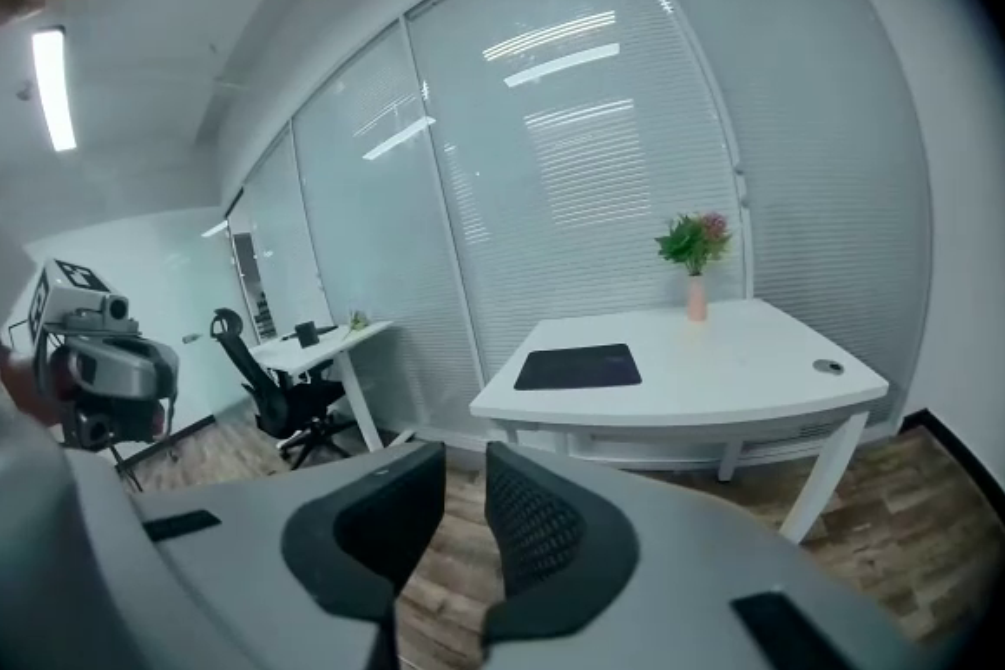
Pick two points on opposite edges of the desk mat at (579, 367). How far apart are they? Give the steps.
True span ≈ 26.8 cm
Edges: (520, 372), (634, 364)
Span in the image = √((634 - 520)² + (372 - 364)²) = 114 px
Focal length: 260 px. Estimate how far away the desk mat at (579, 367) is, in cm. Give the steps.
Distance = focal length · true span / span in the image = 260 · 26.8 / 114 = 61.1 cm
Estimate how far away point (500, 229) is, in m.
1.05
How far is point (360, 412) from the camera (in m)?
1.34
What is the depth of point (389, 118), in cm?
113.5
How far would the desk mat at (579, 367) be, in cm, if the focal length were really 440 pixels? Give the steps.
Distance = focal length · true span / span in the image = 440 · 26.8 / 114 = 103.4 cm
